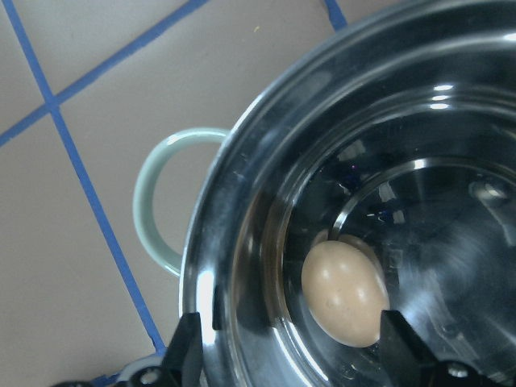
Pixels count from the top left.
the egg width estimate (mm) = 56
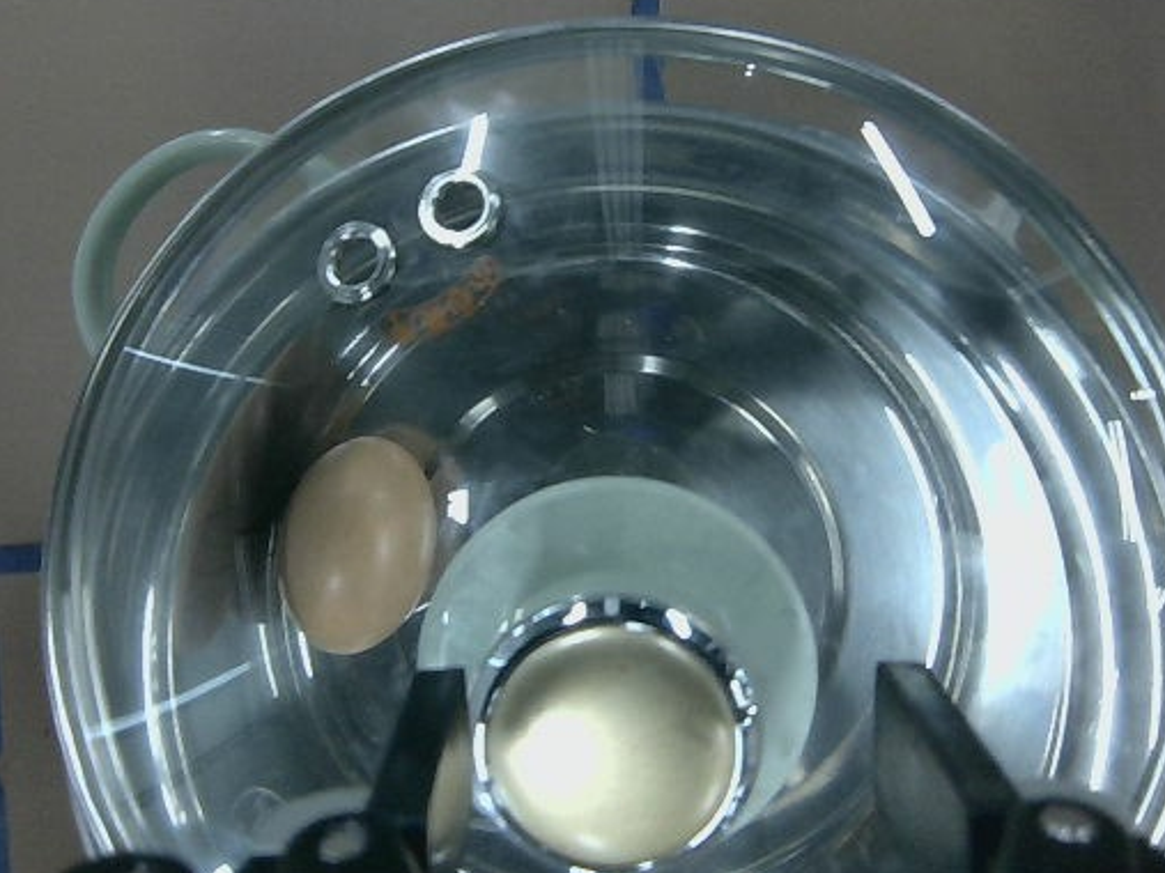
the small tan-brown oval egg width estimate (mm) = 40
